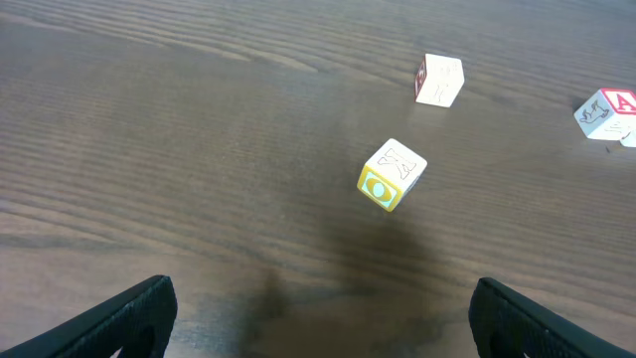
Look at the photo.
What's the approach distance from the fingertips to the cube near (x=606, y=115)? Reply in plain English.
Roughly 18.5 cm ahead of the tips.
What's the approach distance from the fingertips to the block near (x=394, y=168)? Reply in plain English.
Roughly 11.4 cm ahead of the tips.
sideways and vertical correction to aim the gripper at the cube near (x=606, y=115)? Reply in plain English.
The move is 23.3 cm right and 0.4 cm up.
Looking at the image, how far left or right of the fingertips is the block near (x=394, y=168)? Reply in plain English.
4.7 cm right or so.
